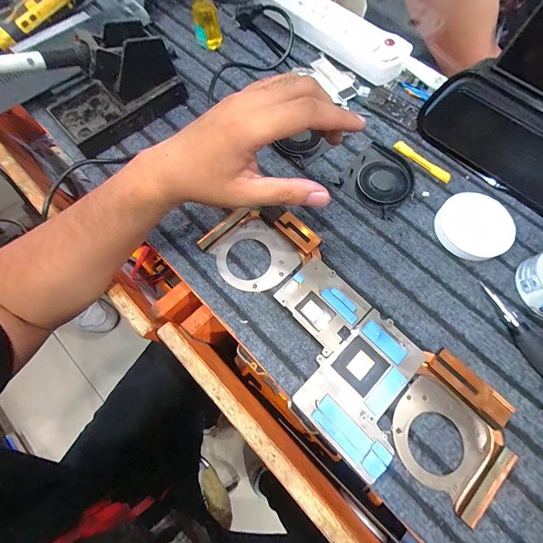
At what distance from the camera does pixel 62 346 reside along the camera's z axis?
997 mm

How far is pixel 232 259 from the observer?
1.018ft

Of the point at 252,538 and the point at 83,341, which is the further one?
the point at 83,341

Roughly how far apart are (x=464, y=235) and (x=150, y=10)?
56.7 cm

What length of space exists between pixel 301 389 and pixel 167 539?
0.223 meters

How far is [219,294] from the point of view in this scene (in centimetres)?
29.8

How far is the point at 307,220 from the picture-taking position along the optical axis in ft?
1.078

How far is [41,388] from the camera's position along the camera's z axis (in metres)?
0.992

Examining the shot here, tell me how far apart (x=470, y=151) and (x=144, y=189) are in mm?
375

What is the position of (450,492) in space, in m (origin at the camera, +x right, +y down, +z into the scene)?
(0.154, 0.190, 0.237)

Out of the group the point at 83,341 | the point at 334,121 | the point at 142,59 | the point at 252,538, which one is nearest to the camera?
the point at 334,121

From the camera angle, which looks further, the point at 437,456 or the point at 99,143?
the point at 99,143

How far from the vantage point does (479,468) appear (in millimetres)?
241

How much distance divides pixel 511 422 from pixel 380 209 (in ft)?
0.800

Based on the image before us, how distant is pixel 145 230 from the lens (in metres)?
0.249

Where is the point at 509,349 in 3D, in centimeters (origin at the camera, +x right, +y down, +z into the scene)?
(24.0, 7.8, 27.9)

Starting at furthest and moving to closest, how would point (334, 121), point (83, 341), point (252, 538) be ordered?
point (83, 341) → point (252, 538) → point (334, 121)

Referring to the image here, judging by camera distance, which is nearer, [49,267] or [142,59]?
[49,267]

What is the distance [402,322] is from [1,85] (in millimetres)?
600

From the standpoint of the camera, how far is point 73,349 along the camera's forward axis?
101.3 cm

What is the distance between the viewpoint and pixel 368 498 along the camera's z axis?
348 mm

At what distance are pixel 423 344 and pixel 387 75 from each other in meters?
0.368

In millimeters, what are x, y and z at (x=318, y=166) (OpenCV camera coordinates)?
(59, -133, 351)
